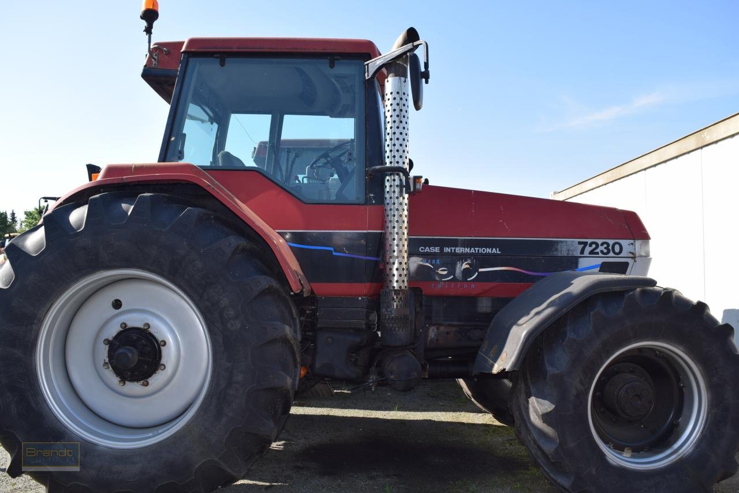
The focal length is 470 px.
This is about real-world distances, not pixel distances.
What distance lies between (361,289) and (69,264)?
1508mm

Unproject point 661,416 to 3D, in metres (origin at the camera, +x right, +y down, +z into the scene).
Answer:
(1.66, 0.97, 2.65)

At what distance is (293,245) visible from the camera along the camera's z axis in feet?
8.96

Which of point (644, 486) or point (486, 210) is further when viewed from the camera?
point (486, 210)

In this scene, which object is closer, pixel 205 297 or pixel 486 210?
pixel 205 297

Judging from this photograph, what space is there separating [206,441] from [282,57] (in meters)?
2.16

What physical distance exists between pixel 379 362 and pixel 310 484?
796 millimetres

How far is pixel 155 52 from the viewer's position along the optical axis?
3.03 meters

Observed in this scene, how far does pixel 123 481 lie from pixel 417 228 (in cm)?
206

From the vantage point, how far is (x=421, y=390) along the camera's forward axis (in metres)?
5.15

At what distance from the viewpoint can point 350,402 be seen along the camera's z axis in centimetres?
470

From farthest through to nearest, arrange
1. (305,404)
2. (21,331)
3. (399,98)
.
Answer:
(305,404)
(399,98)
(21,331)

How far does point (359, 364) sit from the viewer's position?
2789 mm

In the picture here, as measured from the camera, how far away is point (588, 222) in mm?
3205

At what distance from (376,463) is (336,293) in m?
1.18

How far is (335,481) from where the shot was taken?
108 inches

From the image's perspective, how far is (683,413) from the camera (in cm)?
257

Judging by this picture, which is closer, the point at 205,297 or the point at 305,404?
the point at 205,297

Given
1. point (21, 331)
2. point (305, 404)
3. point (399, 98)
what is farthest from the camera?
point (305, 404)

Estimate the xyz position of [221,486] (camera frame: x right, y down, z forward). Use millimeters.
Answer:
(-712, 1161, 2246)

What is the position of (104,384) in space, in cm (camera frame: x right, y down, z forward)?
(-135, 70, 238)

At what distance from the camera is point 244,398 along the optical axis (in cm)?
214

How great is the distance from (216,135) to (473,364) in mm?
2222
